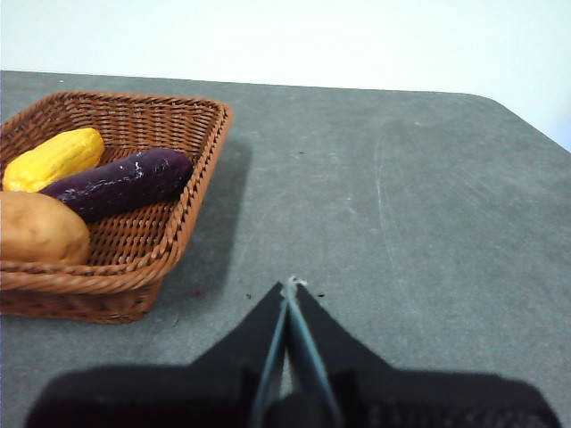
Find the brown potato. Give the pixel, then the depth in millimeters.
Answer:
column 36, row 227, 237 mm
How far into the scene is pixel column 475, row 64, counting from the camera, in millimeters?
Answer:
The depth is 701 mm.
Is the yellow corn at a shallower depth than pixel column 399, row 335? Yes or no?
Answer:
no
Compare the depth of pixel column 300, row 359 and pixel column 479, row 271; which is closer to the camera?
Answer:
Pretty sure it's pixel column 300, row 359.
What's the camera's distance to the purple eggplant, in millimeters?
Answer:
317 mm from the camera.
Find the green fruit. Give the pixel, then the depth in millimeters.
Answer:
I don't see any green fruit in this image.
